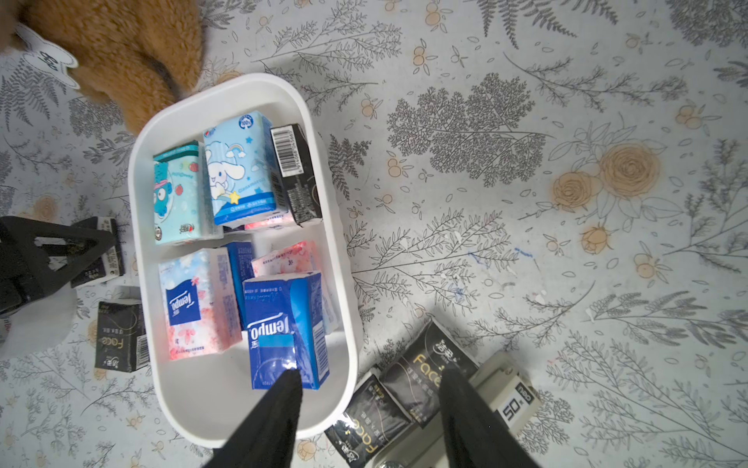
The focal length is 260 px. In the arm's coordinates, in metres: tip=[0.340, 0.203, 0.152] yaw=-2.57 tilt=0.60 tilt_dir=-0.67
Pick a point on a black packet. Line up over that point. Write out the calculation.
Black packet: at (411, 379)
Spot straight below the gripper: (405, 313)
Gap right in the image: about 0.007 m
Gap up in the image: about -0.041 m
Image right, in the arm's axes = (cos(yaw), sin(yaw)) = (cos(-2.57), sin(-2.57)) = (-0.841, -0.541)
Image up, in the arm's axes = (-sin(yaw), cos(yaw)) = (0.541, -0.841)
Move = gap right * image right + gap up * image up = 0.007 * (-0.841, -0.541) + (-0.041) * (0.541, -0.841) = (-0.028, 0.031) m
Target = tip + move = (0.340, 0.203) + (-0.028, 0.031) = (0.312, 0.234) m
Distance to move = sqrt((-0.028)^2 + 0.031^2) = 0.042 m
Already lined up (within 0.02 m)? 0.042 >= 0.02, so no
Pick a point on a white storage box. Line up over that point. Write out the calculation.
White storage box: at (206, 394)
Spot straight below the gripper: (405, 313)
Gap right in the image: about -0.159 m
Gap up in the image: about -0.061 m
Image right, in the arm's axes = (cos(yaw), sin(yaw)) = (cos(-2.57), sin(-2.57)) = (-0.841, -0.541)
Image up, in the arm's axes = (-sin(yaw), cos(yaw)) = (0.541, -0.841)
Move = gap right * image right + gap up * image up = -0.159 * (-0.841, -0.541) + (-0.061) * (0.541, -0.841) = (0.101, 0.137) m
Target = tip + move = (0.340, 0.203) + (0.101, 0.137) = (0.441, 0.340) m
Distance to move = sqrt(0.101^2 + 0.137^2) = 0.170 m
Already lined up (within 0.02 m)? 0.170 >= 0.02, so no
